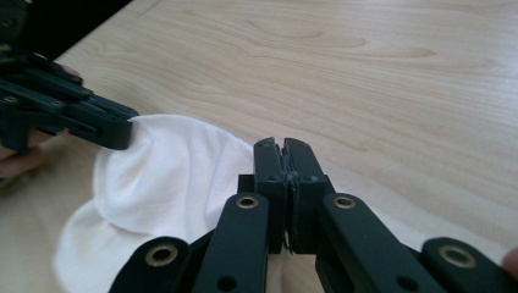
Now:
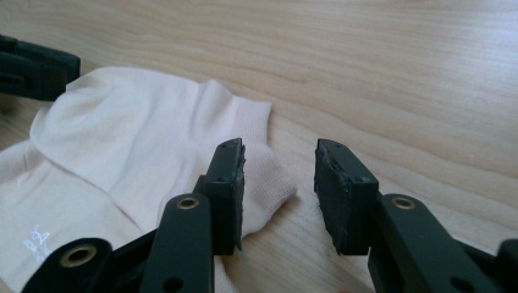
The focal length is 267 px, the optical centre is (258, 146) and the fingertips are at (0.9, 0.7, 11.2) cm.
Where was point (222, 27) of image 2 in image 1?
[280, 83]
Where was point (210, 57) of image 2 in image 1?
[269, 115]
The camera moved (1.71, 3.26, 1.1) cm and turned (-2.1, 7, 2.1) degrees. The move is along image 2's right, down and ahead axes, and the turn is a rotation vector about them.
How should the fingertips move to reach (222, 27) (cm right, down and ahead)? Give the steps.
Match in image 1: (280, 83)
Lens distortion: small
With the camera's turn undone = (280, 83) rotated by (2.1, -7, -2.1) degrees = (245, 73)
Shift in y = 73 − 27 = 46 px
Pixels from centre = 73 − 146 = -73 px
Depth = (focal length × move down − pixels from centre × move ahead) ÷ shift = (267 × 3.26 − (-73) × 1.1) ÷ 46 = (870.42 − (-80.3)) ÷ 46 = 950.72 ÷ 46 = 20.7 cm
Right of the camera = (x − centre x) × depth ÷ focal length = (222 − 258) × 20.7 ÷ 267 = -2.8 cm
Down from the camera = (y − centre y) × depth ÷ focal length = (27 − 146) × 20.7 ÷ 267 = -9.2 cm
From the fingertips = (right, down, depth) − fingertips = (-2.8, -9.2, 20.7) − (0.9, 0.7, 11.2) = (-3.7, -9.9, 9.5) cm
Would closing now pinch that exact spot? no
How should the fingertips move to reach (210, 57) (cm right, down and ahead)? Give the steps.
Match in image 1: (269, 115)
Lens distortion: small
With the camera's turn undone = (269, 115) rotated by (2.1, -7, -2.1) degrees = (235, 105)
Shift in y = 105 − 57 = 48 px
Pixels from centre = 105 − 146 = -41 px
Depth = (focal length × move down − pixels from centre × move ahead) ÷ shift = (267 × 3.26 − (-41) × 1.1) ÷ 48 = (870.42 − (-45.1)) ÷ 48 = 915.52 ÷ 48 = 19.1 cm
Right of the camera = (x − centre x) × depth ÷ focal length = (210 − 258) × 19.1 ÷ 267 = -3.4 cm
Down from the camera = (y − centre y) × depth ÷ focal length = (57 − 146) × 19.1 ÷ 267 = -6.4 cm
From the fingertips = (right, down, depth) − fingertips = (-3.4, -6.4, 19.1) − (0.9, 0.7, 11.2) = (-4.3, -7.1, 7.9) cm
Would closing now pinch that exact spot? no
